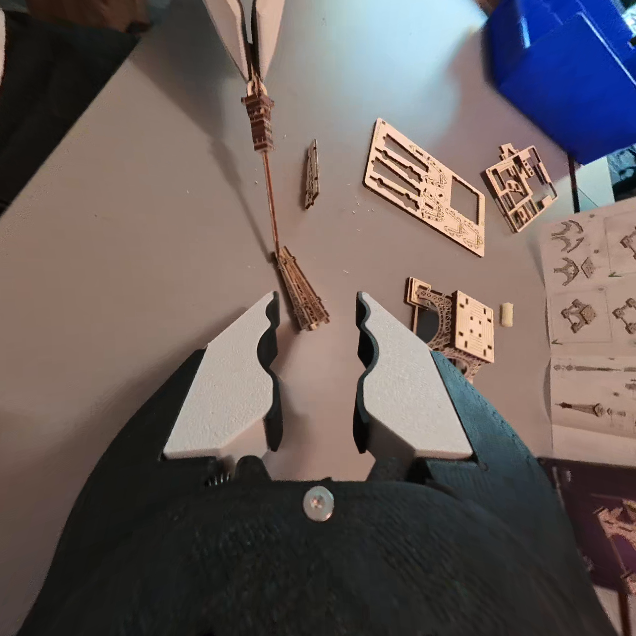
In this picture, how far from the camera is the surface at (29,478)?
11.6 cm
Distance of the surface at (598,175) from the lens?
54.4 cm
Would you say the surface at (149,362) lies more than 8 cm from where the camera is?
yes
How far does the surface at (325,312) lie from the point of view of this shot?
18.2 cm
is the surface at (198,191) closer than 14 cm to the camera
no
